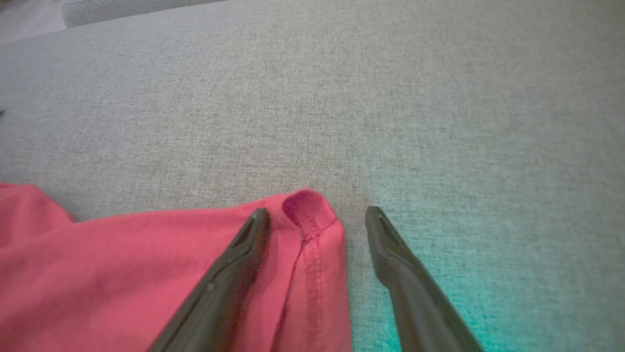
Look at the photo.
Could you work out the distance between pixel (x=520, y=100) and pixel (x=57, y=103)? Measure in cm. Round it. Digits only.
29
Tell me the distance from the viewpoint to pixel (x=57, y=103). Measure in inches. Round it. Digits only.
6
